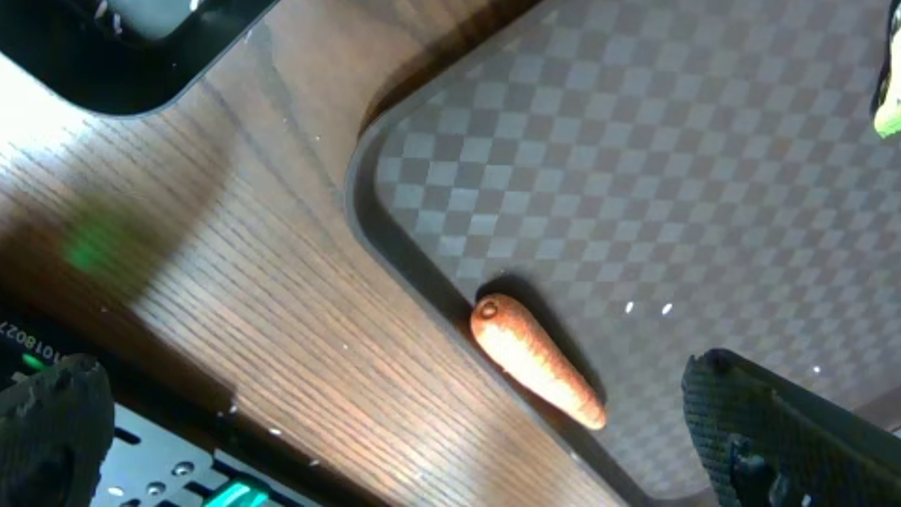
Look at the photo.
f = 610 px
[request] Give the horizontal offset in the image from the fingertips to the black tray at (119, 74).
[reply] 3.5 inches to the left.
[request] How far up or down in the gripper frame must the TCP shift to be aligned with the black tray at (119, 74)?
[reply] 0.5 inches up.
[request] Distance from the jaw tips to the black tray at (119, 74) along the approach axis?
[reply] 4.7 inches.
